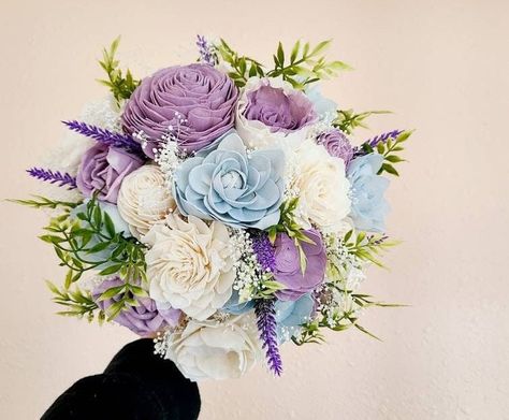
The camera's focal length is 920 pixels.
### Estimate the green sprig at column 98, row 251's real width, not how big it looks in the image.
about 5.0 cm

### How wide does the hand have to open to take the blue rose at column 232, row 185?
about 7.3 cm

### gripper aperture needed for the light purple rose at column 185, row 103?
about 8.0 cm

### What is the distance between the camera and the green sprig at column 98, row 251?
about 61.0 cm

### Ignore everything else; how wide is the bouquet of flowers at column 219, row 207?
about 25.4 cm

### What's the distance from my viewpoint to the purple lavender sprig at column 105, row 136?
about 62.0 cm

